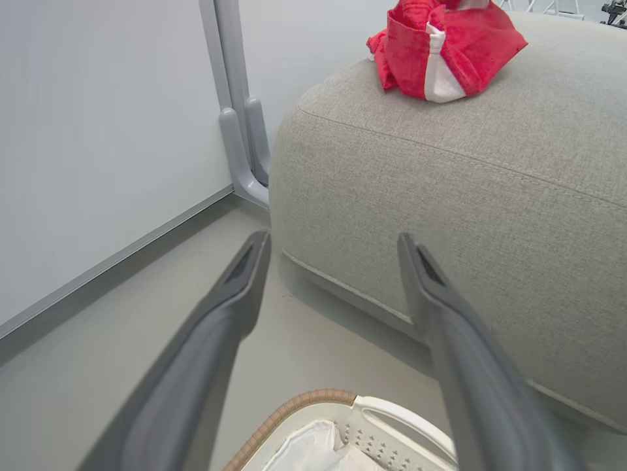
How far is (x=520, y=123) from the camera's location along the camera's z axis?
301 mm

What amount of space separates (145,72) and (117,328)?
42.2 cm

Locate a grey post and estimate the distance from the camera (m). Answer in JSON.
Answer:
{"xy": [240, 131], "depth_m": 0.662}

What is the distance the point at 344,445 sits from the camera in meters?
0.352

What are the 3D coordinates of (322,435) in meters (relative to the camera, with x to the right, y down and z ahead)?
(0.010, 0.223, 0.338)

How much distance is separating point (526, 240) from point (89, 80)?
22.54 inches

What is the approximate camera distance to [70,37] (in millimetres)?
403

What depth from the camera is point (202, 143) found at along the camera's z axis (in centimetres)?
62.3

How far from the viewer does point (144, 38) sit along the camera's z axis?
473mm

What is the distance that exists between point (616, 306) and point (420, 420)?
198 millimetres

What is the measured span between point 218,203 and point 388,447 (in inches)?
25.96

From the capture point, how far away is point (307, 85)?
79.5 cm

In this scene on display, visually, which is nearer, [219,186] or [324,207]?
[324,207]

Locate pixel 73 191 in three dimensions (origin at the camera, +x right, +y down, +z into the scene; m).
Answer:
(-0.359, -0.066, 0.474)

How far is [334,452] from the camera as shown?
0.343 meters

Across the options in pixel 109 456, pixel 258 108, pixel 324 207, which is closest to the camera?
pixel 109 456

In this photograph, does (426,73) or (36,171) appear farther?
(36,171)

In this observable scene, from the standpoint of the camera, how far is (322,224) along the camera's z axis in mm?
413

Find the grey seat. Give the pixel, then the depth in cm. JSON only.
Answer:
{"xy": [527, 196], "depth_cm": 27.2}
